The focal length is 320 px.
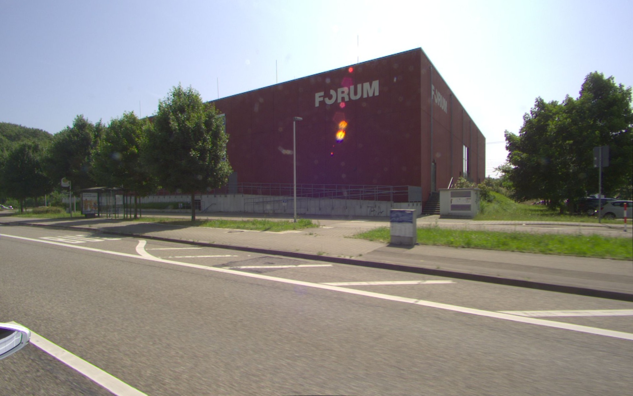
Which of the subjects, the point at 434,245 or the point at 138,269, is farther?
the point at 434,245

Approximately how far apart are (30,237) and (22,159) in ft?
98.8

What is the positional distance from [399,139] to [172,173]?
16.5 metres

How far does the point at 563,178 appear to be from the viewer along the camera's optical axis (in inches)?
860

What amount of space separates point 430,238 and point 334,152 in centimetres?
1868

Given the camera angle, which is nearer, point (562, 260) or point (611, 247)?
point (562, 260)

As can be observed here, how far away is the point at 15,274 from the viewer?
23.3 feet

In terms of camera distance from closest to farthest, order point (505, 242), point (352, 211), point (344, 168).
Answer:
point (505, 242) → point (352, 211) → point (344, 168)

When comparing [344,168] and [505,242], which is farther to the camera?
[344,168]

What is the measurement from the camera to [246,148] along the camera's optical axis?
34290 millimetres

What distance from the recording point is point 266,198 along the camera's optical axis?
30.6 m

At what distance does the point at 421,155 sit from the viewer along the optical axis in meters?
24.4

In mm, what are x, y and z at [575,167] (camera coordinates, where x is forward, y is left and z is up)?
(21099, -16883, 2305)

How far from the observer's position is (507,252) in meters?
8.94

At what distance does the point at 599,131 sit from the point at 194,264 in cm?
2483

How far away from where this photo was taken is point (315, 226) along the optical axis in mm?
16422

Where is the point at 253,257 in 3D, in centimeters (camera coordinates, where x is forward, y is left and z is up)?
(952, 188, -153)

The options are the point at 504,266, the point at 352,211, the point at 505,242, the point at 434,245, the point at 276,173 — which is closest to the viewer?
the point at 504,266

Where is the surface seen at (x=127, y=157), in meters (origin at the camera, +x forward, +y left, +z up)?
(23.52, 13.77, 3.24)

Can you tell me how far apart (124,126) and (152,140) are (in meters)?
6.65

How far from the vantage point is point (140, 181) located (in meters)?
25.4

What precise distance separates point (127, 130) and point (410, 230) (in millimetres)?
22248

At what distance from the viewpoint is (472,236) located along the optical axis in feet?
33.4
